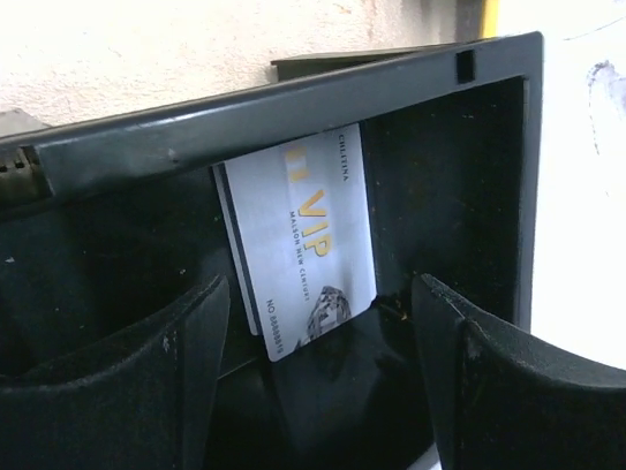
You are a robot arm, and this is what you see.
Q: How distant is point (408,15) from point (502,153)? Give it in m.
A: About 0.090 m apart.
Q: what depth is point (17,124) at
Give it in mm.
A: That's 113 mm.
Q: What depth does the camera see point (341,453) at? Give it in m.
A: Estimated at 0.140 m.
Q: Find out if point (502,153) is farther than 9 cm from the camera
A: yes
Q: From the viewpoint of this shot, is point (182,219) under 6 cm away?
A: no
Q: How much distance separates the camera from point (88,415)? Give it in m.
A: Depth: 0.062 m.
